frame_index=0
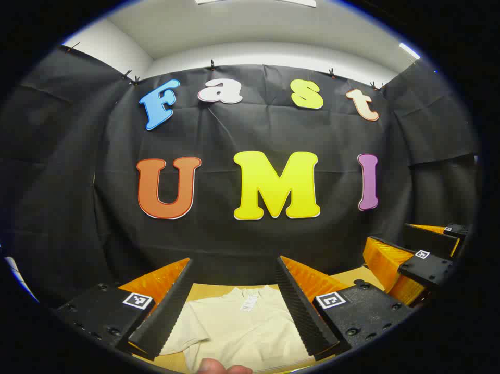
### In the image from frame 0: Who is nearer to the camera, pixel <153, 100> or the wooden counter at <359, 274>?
The wooden counter at <359, 274>.

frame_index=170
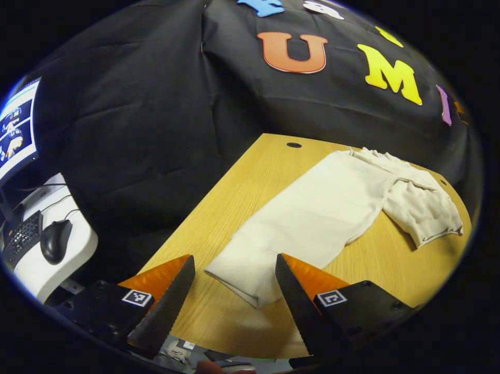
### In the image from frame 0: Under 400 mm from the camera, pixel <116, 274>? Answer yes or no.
No.

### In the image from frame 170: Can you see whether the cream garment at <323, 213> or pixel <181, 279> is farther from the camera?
The cream garment at <323, 213>.

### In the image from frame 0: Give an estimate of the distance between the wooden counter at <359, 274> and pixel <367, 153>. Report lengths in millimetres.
Approx. 646 mm.

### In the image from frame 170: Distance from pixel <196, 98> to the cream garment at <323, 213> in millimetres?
Approx. 679 mm.

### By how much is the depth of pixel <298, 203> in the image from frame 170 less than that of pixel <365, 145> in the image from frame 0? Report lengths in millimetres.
402 mm.

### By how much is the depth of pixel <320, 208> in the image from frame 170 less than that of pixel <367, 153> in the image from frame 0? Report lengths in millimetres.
411 mm.

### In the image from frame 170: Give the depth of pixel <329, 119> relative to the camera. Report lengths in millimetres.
Approx. 589 mm.

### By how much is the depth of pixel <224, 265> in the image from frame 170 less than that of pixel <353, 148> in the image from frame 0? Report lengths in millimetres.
505 mm.

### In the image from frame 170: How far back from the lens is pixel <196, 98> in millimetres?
Approx. 588 mm.

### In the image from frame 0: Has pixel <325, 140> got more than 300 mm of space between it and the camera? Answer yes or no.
Yes.

